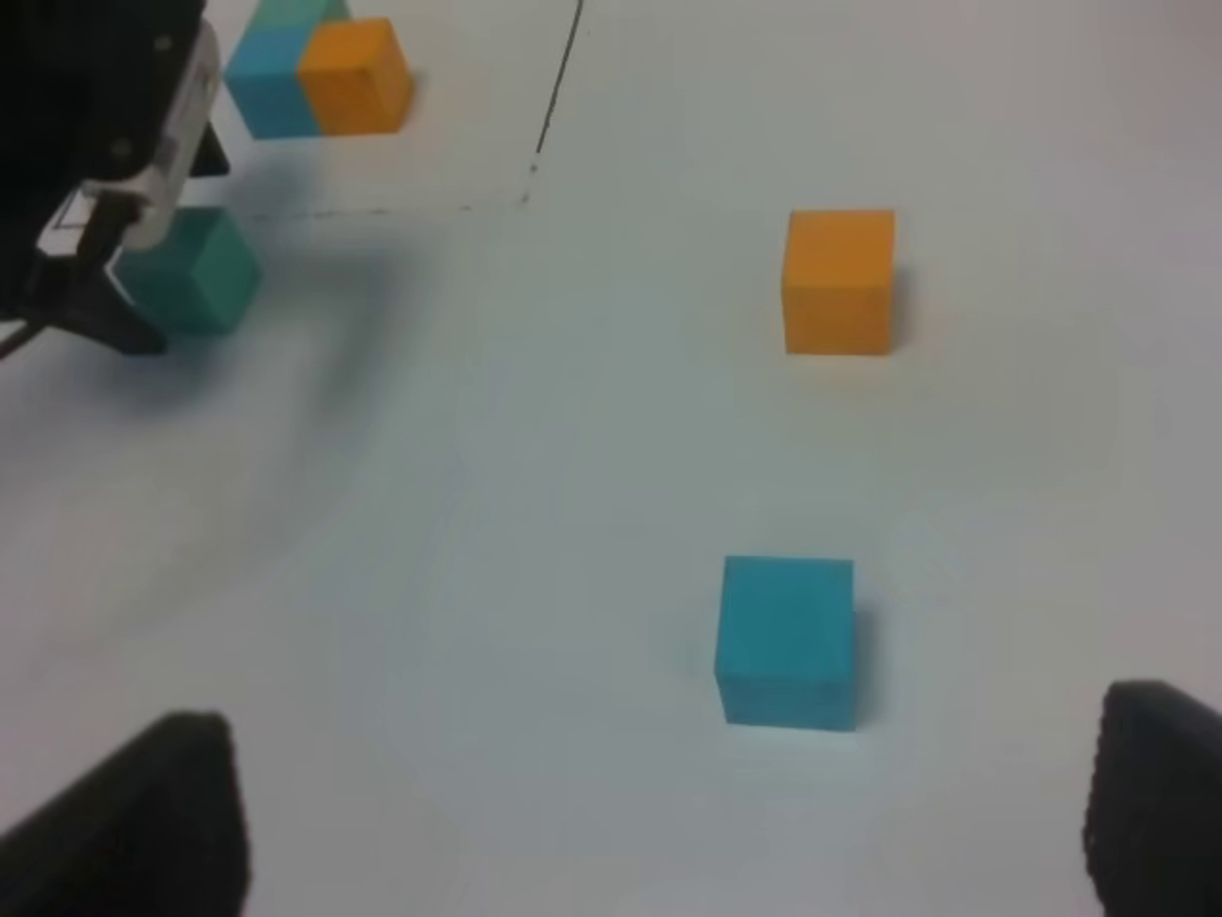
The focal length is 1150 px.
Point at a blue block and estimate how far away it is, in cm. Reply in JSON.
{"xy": [783, 644], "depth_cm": 35.2}
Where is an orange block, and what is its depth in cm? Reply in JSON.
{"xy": [839, 281], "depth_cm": 43.3}
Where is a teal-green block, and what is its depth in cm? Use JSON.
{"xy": [193, 274], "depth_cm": 51.0}
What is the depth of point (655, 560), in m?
0.42
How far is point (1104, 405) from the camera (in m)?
0.43
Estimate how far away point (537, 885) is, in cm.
36.0
